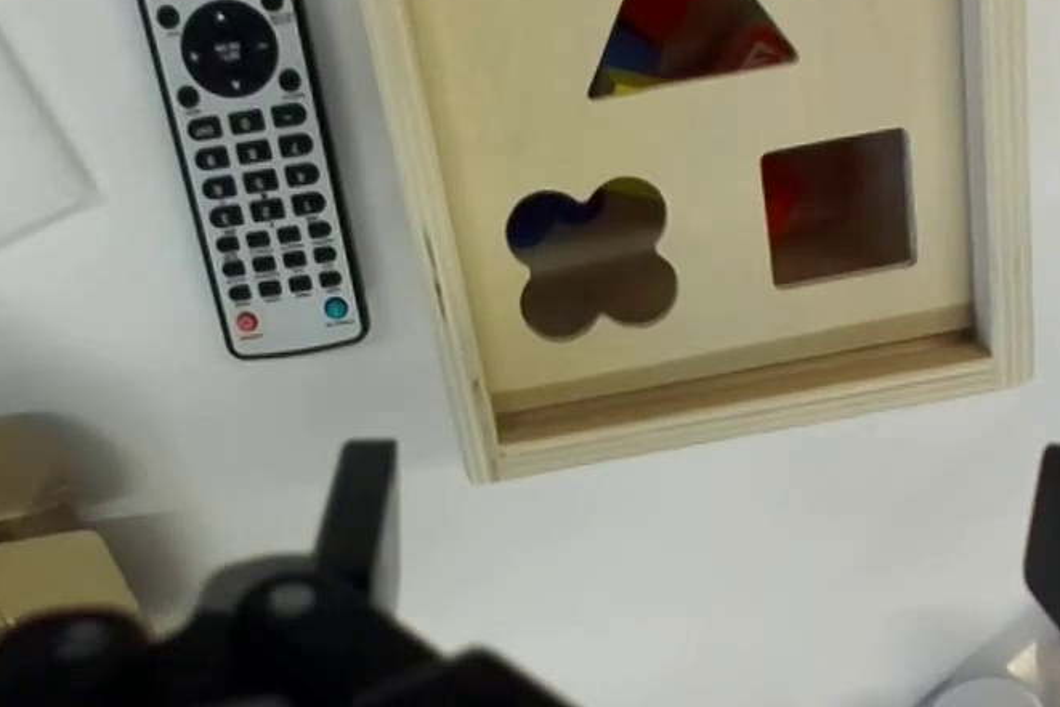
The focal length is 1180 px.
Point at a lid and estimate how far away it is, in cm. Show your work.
Location: (712, 140)
Endpoints: (400, 175), (1024, 61)
Span in pixels = sqrt((1024 - 400)**2 + (175 - 61)**2) = 634 px
Actual span ~ 14.0 cm
Depth = focal length * actual span / span in pixels = 1180 * 14.0 / 634 = 26.1 cm
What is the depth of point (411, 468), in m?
0.450
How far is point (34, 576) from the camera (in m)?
0.400
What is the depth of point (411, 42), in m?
0.254
